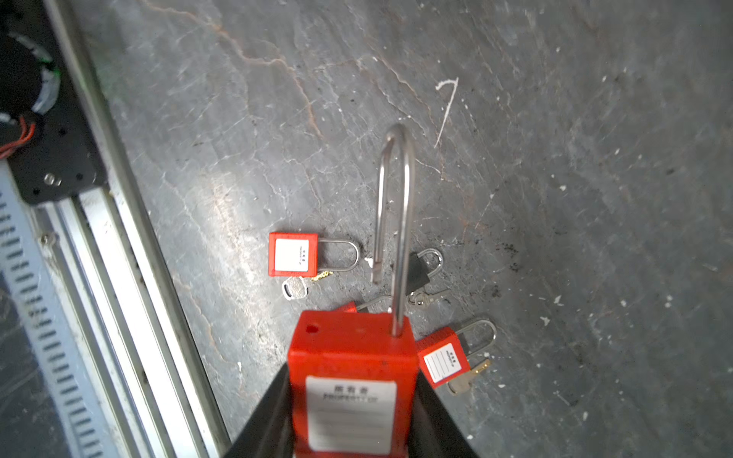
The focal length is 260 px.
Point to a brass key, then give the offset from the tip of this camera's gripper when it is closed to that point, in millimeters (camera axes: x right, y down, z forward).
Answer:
[473, 370], offset (132, 90, 179)

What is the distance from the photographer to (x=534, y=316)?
0.276 meters

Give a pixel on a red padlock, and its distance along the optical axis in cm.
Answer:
[348, 344], 7.7 cm

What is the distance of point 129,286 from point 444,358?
1.030 feet

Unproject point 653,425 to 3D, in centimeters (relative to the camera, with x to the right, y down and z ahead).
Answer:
(33.9, 20.5, 28.8)

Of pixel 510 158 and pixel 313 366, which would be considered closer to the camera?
pixel 313 366

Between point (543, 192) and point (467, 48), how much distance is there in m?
0.160

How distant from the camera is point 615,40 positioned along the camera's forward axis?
0.269 m

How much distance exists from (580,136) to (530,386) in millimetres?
256

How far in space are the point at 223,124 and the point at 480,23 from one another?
27.5 centimetres

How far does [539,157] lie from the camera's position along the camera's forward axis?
270 mm

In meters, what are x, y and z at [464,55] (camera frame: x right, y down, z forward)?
(0.115, -0.165, 0.261)

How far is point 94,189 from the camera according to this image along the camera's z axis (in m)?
0.246

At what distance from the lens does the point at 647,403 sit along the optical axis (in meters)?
0.287

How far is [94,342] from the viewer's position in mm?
249

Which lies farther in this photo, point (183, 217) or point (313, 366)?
point (183, 217)

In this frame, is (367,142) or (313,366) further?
(367,142)

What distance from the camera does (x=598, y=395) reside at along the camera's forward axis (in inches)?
11.15

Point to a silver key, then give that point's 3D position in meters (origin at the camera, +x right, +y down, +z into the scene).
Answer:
[295,287], at (-0.056, 0.055, 0.259)

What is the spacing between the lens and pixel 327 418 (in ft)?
0.260
